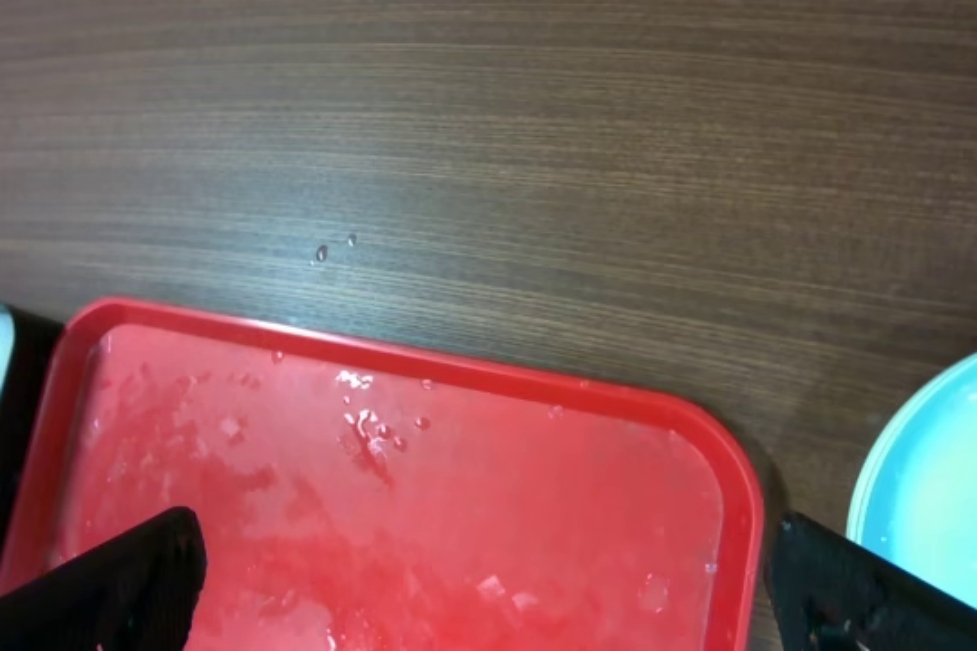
Measured along the approach axis, the fingertips are short of the small tray @ (451, 503) by 15.3 cm.
Taken left-right from the claw, the small tray @ (451, 503) is located 1.7 cm left.
